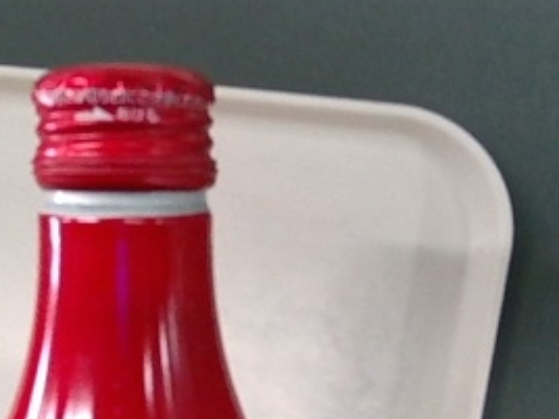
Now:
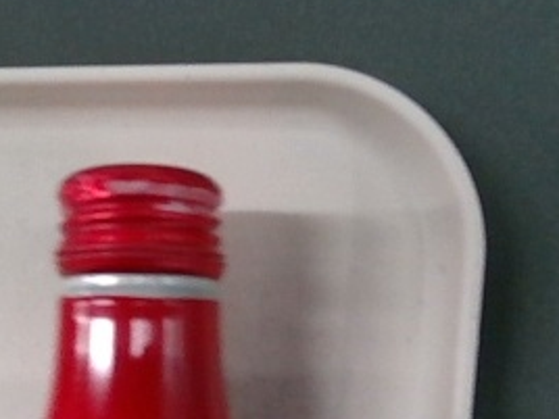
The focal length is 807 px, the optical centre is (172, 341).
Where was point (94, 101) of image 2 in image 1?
[233, 111]
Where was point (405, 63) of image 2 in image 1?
[455, 110]
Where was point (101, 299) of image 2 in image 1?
moved
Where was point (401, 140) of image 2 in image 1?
[448, 163]
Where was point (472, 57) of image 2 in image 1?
[500, 111]
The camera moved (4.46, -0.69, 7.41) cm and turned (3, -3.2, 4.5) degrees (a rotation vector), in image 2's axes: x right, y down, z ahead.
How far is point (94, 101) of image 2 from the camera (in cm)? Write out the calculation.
Same point in image 1: (233, 111)
Lens distortion: small
Without the rotation = (233, 111) rotated by (-3, 3.2, -4.5) degrees = (261, 149)
Disparity in x = 261 - 94 = 167 px
Pixels from centre = 261 - 172 = 89 px
Depth = (focal length × move right - pixels from centre × move ahead) / disparity = (807 × 4.46 - 89 × 7.41) / 167 = (3599.22 - 659.49) / 167 = 2939.73 / 167 = 17.6 cm
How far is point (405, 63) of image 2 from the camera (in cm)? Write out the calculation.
Same point in image 1: (455, 110)
Lens distortion: small
Without the rotation = (455, 110) rotated by (-3, 3.2, -4.5) degrees = (484, 128)
Disparity in x = 484 - 405 = 79 px
Pixels from centre = 484 - 172 = 312 px
Depth = (focal length × move right - pixels from centre × move ahead) / disparity = (807 × 4.46 - 312 × 7.41) / 79 = (3599.22 - 2311.92) / 79 = 1287.3 / 79 = 16.3 cm
